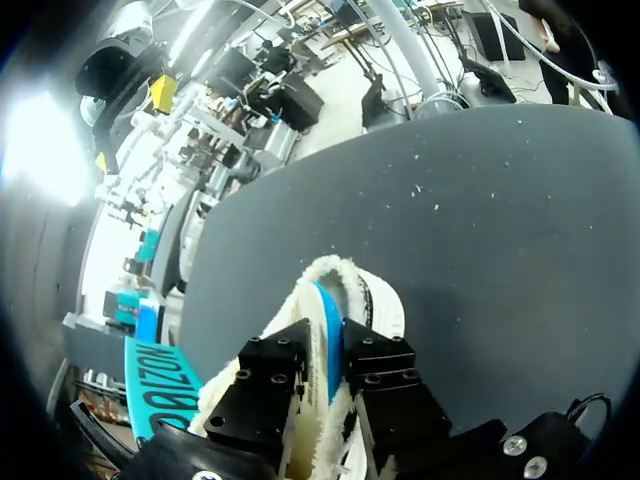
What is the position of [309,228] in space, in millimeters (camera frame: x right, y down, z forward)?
(-19, -19, 235)

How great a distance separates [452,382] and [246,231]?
1.105 feet

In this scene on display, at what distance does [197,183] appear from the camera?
1.014 m

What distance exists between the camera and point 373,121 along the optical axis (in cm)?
86.8

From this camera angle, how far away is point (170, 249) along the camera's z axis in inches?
35.55

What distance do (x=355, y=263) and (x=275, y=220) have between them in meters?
0.150

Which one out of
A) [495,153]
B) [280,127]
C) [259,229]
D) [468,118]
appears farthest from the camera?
[280,127]

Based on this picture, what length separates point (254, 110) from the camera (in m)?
1.742

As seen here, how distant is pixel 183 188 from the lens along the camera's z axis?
149.12 inches

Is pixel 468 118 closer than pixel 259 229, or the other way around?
pixel 468 118

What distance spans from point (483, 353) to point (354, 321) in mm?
91

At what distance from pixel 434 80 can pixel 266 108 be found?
174.3cm

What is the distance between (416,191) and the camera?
16.6 centimetres

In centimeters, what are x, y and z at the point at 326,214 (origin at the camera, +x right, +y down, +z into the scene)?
(0.0, -3.4, 22.6)

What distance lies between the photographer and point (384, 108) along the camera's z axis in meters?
0.857

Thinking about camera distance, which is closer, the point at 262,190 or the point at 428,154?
the point at 428,154

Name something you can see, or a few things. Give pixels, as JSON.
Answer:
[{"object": "blue strip", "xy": [331, 320]}]

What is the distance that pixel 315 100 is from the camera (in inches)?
74.17
